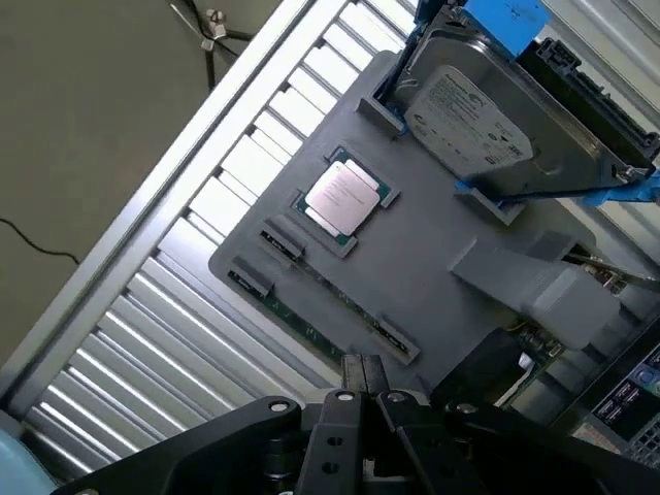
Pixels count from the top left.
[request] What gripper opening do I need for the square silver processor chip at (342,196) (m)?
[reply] about 0.042 metres
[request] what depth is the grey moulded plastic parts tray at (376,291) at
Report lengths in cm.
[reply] about 30.7 centimetres
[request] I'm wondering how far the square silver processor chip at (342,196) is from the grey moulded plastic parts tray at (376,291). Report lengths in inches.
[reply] about 3.0 inches
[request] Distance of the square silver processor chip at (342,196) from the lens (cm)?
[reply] about 28.4 centimetres
